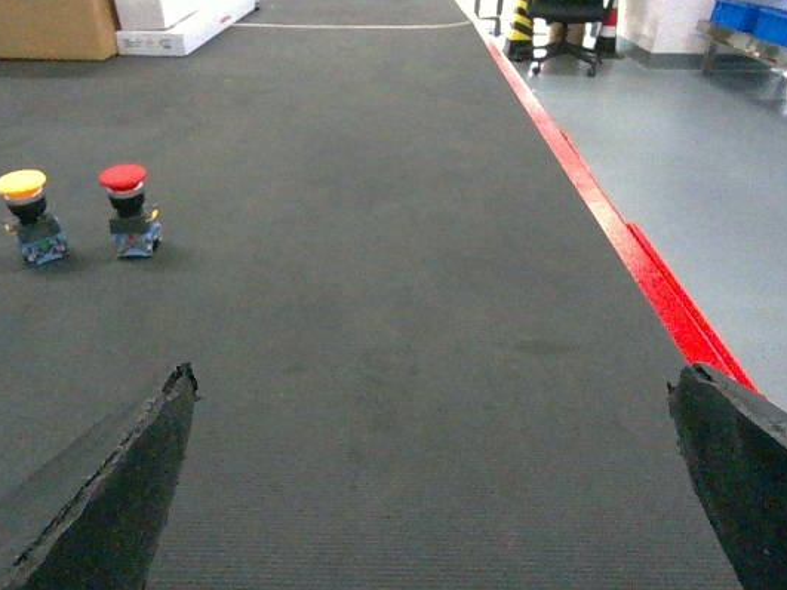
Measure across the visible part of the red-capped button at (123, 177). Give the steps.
Physical size ~ 3.7 cm
Edge pixels: (100, 177), (144, 177)
Size in the image = 144 - 100 = 44 px
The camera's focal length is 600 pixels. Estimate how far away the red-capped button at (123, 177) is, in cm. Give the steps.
Distance = focal length * physical size / size in the image = 600 * 3.7 / 44 = 50.5 cm
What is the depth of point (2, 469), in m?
0.337
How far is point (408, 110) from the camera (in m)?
0.905
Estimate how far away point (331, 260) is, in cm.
53.3
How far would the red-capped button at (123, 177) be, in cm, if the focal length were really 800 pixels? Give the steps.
Distance = focal length * physical size / size in the image = 800 * 3.7 / 44 = 67.3 cm
